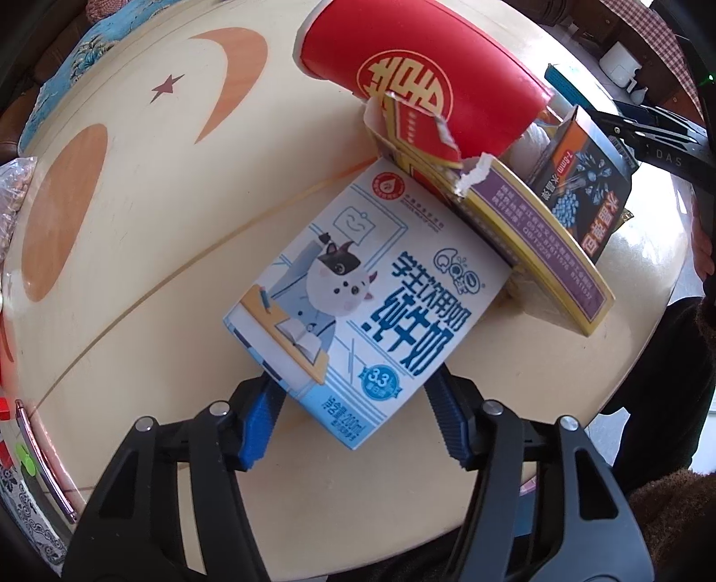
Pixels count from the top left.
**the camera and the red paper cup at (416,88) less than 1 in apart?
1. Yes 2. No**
2. No

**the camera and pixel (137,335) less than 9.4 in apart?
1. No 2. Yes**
2. Yes

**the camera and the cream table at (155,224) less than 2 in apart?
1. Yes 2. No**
2. No

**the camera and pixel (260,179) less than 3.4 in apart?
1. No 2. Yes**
1. No

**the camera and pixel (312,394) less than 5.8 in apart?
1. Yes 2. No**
1. Yes

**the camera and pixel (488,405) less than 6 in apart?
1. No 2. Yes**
2. Yes

